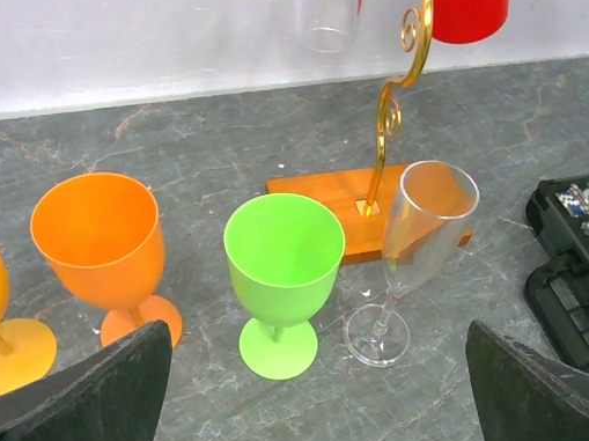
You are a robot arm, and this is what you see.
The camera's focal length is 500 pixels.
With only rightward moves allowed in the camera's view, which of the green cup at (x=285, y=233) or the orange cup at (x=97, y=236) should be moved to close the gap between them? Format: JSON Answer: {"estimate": "the orange cup"}
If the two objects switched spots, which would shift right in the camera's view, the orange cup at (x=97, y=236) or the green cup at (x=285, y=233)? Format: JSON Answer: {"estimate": "the orange cup"}
